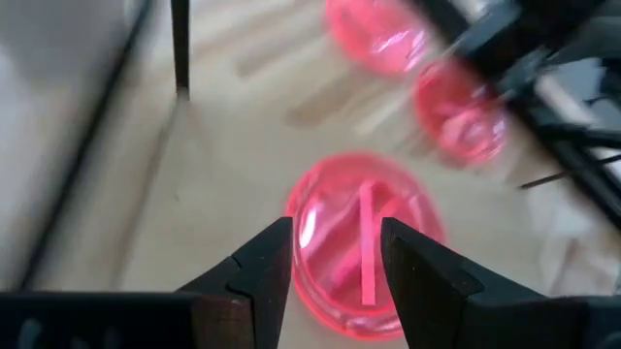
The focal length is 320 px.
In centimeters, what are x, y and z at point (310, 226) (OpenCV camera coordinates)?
(-0.1, 4.1, 26.4)

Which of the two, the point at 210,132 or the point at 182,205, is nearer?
the point at 182,205

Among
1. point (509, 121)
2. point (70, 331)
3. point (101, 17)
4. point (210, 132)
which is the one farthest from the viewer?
point (509, 121)

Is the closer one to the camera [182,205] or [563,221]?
[182,205]

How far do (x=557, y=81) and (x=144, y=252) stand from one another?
697 mm

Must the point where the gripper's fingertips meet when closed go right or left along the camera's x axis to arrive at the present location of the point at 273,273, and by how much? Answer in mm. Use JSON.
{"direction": "left", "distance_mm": 19}

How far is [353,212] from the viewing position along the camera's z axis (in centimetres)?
28.4

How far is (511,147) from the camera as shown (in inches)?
18.64

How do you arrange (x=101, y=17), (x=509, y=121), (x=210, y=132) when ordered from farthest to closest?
(x=509, y=121)
(x=101, y=17)
(x=210, y=132)

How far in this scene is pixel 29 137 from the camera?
263mm

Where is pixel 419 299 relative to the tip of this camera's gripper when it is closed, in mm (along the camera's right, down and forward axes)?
(16, 11, -33)

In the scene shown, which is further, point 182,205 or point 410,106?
point 410,106

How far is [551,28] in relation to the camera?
403 mm

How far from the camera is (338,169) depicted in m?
0.294

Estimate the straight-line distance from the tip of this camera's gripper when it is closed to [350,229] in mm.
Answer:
171

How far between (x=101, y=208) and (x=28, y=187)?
5.6 cm

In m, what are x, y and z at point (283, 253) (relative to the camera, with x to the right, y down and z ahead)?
(-0.008, 0.020, 0.083)

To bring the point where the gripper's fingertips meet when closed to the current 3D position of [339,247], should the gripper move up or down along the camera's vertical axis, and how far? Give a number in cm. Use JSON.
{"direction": "down", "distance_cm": 4.1}

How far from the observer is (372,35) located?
0.450 m

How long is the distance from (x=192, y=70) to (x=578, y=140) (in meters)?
0.547

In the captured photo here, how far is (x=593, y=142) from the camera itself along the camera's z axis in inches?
17.91

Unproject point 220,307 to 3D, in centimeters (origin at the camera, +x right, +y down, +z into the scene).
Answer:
(-1.2, 1.7, 4.1)

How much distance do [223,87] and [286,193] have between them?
0.149m

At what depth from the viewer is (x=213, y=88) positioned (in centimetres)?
33.8

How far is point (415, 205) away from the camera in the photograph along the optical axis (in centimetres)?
30.2

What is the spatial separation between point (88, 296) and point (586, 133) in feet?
1.976

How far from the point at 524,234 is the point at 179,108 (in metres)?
0.387
